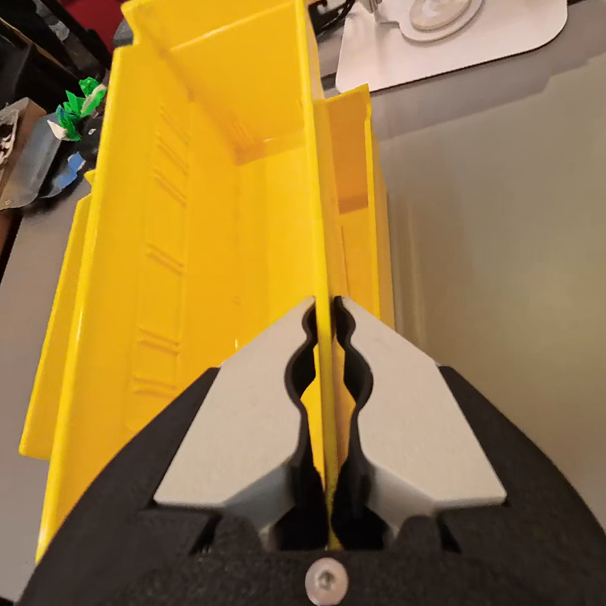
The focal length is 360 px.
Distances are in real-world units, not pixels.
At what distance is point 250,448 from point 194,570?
2.5 cm

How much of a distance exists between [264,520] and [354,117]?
0.867 ft

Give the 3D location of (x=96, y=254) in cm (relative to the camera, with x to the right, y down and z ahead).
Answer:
(-9.2, -2.0, 17.4)

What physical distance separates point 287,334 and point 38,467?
0.49m

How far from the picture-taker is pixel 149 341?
18.6 centimetres

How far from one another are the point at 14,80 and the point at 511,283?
4.002ft

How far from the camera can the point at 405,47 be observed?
0.41 meters

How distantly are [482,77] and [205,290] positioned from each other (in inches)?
13.21

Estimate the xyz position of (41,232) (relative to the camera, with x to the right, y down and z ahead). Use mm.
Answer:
(-417, -107, 630)

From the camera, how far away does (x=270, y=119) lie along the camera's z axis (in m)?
0.29

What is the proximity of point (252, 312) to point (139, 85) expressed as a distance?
0.14 meters

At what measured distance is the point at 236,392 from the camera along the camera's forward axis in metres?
0.09

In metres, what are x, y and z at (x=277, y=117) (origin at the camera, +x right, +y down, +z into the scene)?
(-0.017, -0.136, 0.286)

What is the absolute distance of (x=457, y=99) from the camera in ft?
1.17

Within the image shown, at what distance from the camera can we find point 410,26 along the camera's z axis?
40.9 cm

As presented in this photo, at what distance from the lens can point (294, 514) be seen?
0.469 ft

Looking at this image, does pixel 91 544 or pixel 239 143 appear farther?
pixel 239 143

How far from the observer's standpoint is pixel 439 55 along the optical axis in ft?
1.25

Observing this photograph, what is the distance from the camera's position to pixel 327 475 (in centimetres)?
11.0

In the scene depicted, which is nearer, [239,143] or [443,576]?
[443,576]
